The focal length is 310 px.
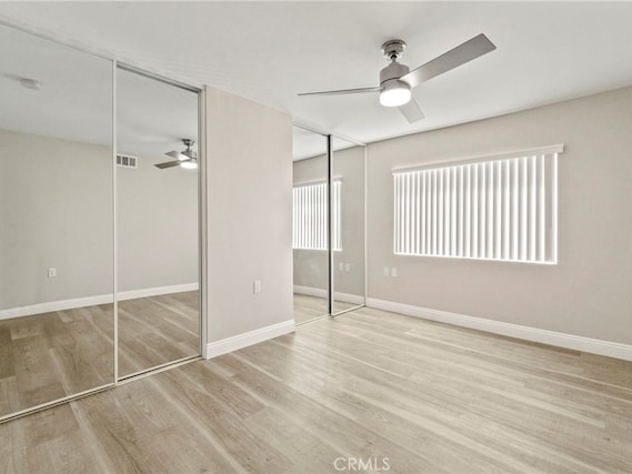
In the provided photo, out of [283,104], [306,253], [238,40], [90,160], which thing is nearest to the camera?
[238,40]

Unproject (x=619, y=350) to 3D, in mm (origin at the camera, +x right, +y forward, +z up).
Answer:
(2760, 2740, -1030)

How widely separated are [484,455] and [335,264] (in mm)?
2896

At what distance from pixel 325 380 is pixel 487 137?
319cm

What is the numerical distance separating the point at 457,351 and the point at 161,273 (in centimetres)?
298

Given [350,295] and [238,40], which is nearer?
[238,40]

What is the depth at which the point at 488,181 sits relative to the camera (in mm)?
3509

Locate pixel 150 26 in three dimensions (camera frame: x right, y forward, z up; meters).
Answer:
(-1.04, 1.94, 1.32)

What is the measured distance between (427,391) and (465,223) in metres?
2.24

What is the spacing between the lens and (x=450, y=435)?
172 cm

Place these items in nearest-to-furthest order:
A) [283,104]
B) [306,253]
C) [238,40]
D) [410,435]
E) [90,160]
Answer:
[410,435]
[238,40]
[90,160]
[283,104]
[306,253]

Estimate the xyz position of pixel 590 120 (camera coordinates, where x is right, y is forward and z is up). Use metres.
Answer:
(2.62, 2.88, 1.11)

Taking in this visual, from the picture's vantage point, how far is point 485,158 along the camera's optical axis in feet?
11.4

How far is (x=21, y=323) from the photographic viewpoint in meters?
2.70

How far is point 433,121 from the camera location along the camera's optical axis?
364 centimetres

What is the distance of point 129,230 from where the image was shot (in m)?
2.77

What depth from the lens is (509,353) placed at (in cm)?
288

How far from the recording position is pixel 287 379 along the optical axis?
240 centimetres

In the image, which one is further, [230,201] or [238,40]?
[230,201]

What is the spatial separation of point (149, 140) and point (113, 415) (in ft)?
7.67

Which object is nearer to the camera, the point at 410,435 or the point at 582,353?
the point at 410,435

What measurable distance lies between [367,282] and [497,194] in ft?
6.96

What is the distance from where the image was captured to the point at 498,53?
2.21 metres
